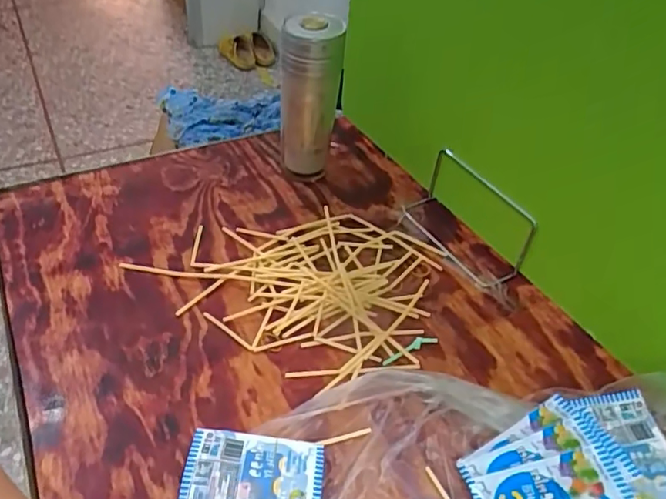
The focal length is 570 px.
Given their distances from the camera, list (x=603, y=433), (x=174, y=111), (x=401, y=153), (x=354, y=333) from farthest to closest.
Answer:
(x=174, y=111)
(x=401, y=153)
(x=354, y=333)
(x=603, y=433)

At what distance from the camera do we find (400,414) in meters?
0.498

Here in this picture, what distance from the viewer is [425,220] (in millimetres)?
693

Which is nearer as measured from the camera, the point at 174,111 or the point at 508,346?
the point at 508,346

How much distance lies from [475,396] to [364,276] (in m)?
0.171

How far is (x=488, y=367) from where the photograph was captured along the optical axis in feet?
1.818

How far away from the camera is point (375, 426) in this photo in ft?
1.606

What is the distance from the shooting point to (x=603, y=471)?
43.4 centimetres

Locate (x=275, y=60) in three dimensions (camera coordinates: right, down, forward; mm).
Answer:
(-209, -679, 2107)

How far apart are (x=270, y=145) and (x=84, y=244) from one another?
28.6cm

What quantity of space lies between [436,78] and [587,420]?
37.9 centimetres

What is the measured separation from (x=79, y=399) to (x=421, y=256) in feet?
1.240

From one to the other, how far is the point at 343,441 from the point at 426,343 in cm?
13.5

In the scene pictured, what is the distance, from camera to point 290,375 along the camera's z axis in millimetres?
521

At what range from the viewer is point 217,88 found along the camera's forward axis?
6.503 ft

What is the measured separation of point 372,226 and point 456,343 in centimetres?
17.2

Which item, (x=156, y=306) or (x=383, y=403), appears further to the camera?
(x=156, y=306)

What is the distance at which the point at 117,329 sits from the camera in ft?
1.790

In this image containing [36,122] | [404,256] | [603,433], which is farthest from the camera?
[36,122]

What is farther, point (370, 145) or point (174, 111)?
point (174, 111)

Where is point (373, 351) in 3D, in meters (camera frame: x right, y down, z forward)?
(0.038, 0.097, 0.546)

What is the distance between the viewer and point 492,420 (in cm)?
48.8

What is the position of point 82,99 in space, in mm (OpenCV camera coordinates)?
(-880, -526, 1984)
